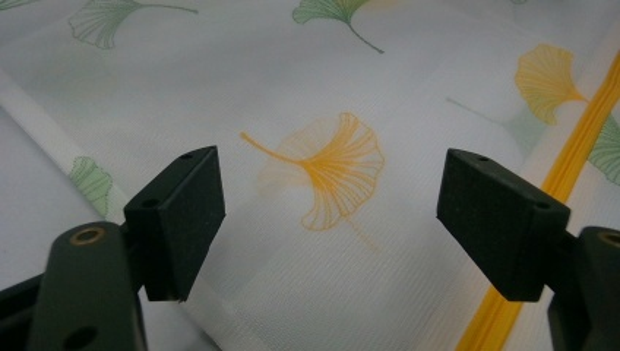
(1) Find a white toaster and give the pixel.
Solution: no white toaster in this image
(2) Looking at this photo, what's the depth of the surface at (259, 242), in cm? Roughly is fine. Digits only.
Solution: 12
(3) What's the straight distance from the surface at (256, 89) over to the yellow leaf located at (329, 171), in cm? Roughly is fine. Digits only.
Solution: 5
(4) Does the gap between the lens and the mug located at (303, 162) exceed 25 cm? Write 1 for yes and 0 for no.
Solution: no mug in this image
